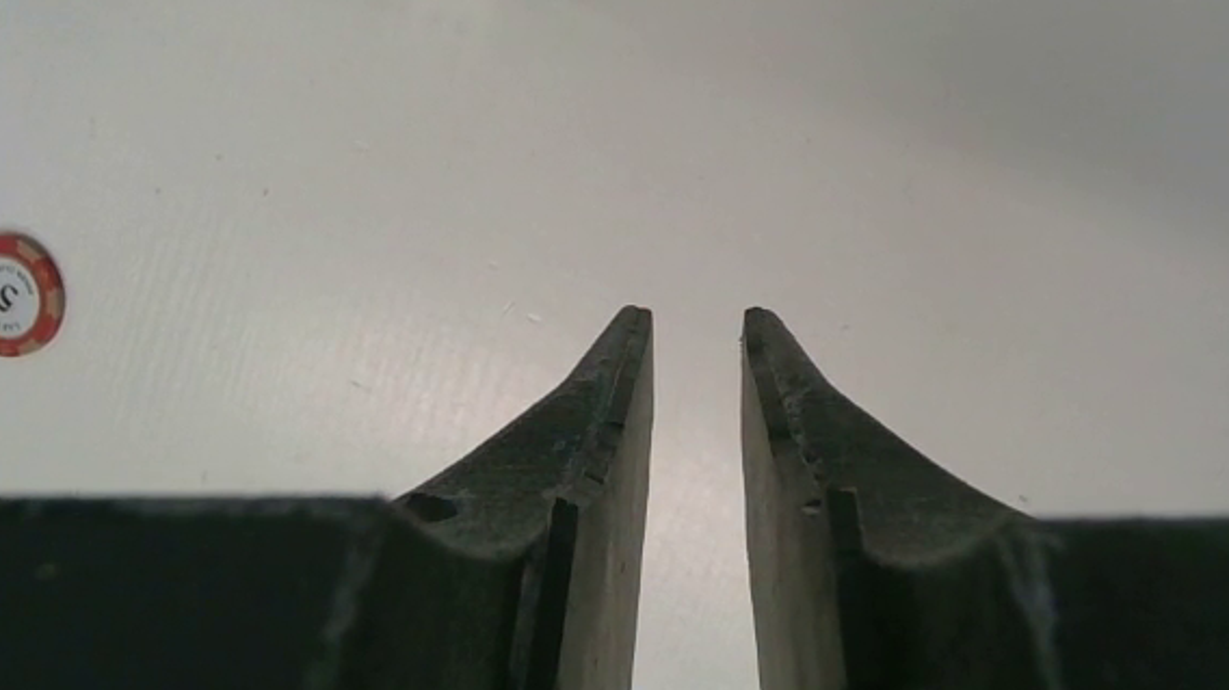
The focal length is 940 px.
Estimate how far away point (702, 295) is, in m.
0.261
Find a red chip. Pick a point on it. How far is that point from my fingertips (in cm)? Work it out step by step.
Where the fingertips would meet: pixel (696, 325), depth ≈ 14.9 cm
Red chip: pixel (7, 277), depth ≈ 30.1 cm
Forward = object depth − fingertip depth = 30.1 − 14.9 = 15.2 cm
Right of the fingertips ≈ -22.6 cm
Down from the fingertips ≈ 0.2 cm
Total distance = √(forward² + right² + down²) = √(15.2² + (-22.6)² + 0.2²) = 27.2 cm
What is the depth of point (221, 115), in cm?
28.2
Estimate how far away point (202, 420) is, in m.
0.293
